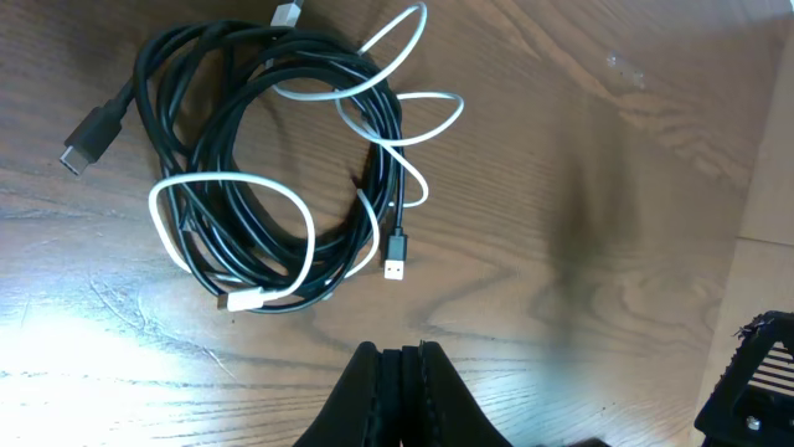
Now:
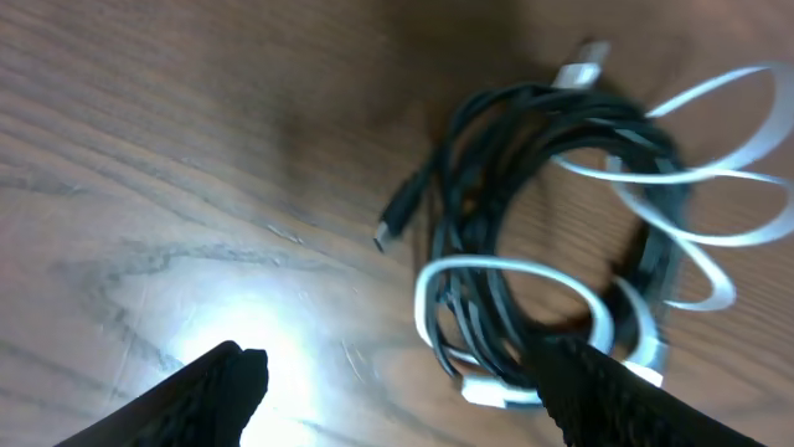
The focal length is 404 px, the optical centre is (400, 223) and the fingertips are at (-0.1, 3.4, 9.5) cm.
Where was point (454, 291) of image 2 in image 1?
[195, 214]
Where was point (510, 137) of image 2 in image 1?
[226, 69]
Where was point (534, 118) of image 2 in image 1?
[243, 51]
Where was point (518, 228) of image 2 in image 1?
[259, 156]
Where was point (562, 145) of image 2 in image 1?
[273, 76]
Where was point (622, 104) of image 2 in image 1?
[323, 39]
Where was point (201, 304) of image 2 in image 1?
out of view
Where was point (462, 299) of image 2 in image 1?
[204, 221]
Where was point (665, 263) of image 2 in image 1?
[392, 172]
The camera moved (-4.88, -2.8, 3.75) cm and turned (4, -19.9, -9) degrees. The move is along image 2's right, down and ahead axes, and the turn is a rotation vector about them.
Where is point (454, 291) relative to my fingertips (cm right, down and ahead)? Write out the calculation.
Same point in image 1: (195, 214)
Lens distortion: small
With the camera's turn undone = (195, 214) rotated by (-4, 19.9, 9) degrees = (351, 224)
Disparity in x = 351 - 454 = -103 px
Pixels from centre = 351 - 400 = -49 px
Depth = (focal length * move right - pixels from centre * move ahead) / disparity = (404 * (-4.88) - (-49) * 3.75) / (-103) = (-1971.52 - (-183.75)) / (-103) = -1787.77 / (-103) = 17.4 cm
Right of the camera = (x - centre x) * depth / focal length = (454 - 400) * 17.4 / 404 = 2.3 cm
Down from the camera = (y - centre y) * depth / focal length = (291 - 223) * 17.4 / 404 = 2.9 cm
From the fingertips = (right, down, depth) - fingertips = (2.3, 2.9, 17.4) - (-0.1, 3.4, 9.5) = (2.4, -0.5, 7.9) cm
Would closing now pinch that exact spot? no
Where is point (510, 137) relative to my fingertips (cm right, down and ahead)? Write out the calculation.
Same point in image 1: (226, 69)
Lens distortion: small
With the camera's turn undone = (226, 69) rotated by (-4, 19.9, 9) degrees = (399, 98)
Disparity in x = 399 - 510 = -111 px
Pixels from centre = 399 - 400 = -1 px
Depth = (focal length * move right - pixels from centre * move ahead) / disparity = (404 * (-4.88) - (-1) * 3.75) / (-111) = (-1971.52 - (-3.75)) / (-111) = -1967.77 / (-111) = 17.7 cm
Right of the camera = (x - centre x) * depth / focal length = (510 - 400) * 17.7 / 404 = 4.8 cm
Down from the camera = (y - centre y) * depth / focal length = (137 - 223) * 17.7 / 404 = -3.8 cm
From the fingertips = (right, down, depth) - fingertips = (4.8, -3.8, 17.7) - (-0.1, 3.4, 9.5) = (4.9, -7.2, 8.2) cm
Would closing now pinch that exact spot? no
